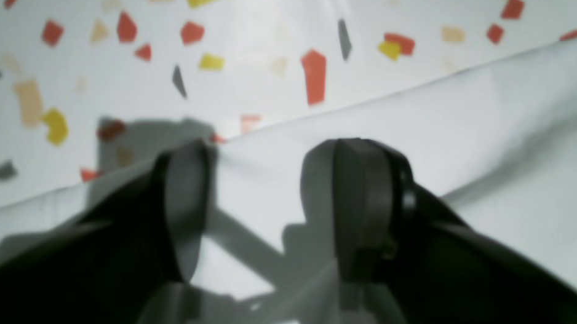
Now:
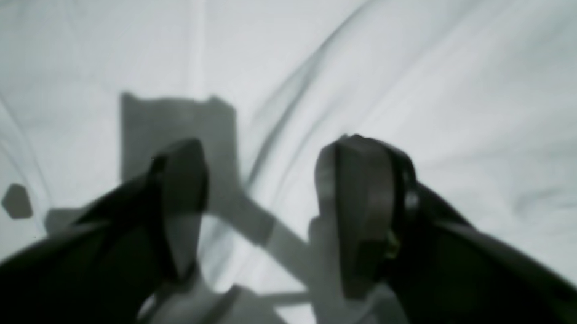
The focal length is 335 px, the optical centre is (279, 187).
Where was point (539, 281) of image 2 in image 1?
on the gripper
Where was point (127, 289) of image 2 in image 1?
on the gripper
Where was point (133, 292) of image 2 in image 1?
on the gripper
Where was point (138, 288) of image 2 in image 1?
on the gripper
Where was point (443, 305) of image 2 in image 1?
on the gripper
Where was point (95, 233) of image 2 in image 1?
on the gripper
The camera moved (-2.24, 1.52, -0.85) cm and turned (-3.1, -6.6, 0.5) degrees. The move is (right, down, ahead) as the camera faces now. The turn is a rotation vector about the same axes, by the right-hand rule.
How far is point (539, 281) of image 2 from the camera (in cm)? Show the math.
In image 1: it moves with the camera, so can't triangulate
Depth ≈ 5.5 cm
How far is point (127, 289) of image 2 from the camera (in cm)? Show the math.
In image 1: it moves with the camera, so can't triangulate
Depth ≈ 7.8 cm
